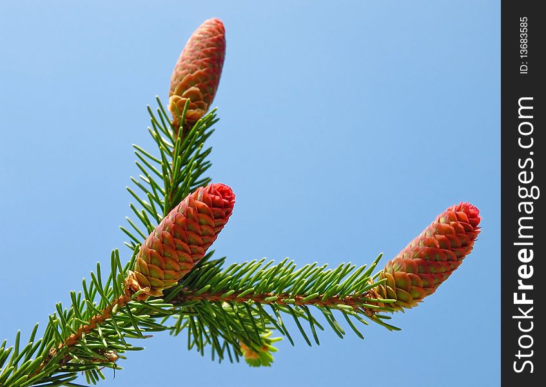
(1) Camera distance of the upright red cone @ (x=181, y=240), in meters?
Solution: Around 0.258 metres.
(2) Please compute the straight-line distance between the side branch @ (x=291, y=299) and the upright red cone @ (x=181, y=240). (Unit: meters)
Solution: roughly 0.052 metres
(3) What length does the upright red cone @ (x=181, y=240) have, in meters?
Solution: I make the upright red cone @ (x=181, y=240) about 0.043 metres.
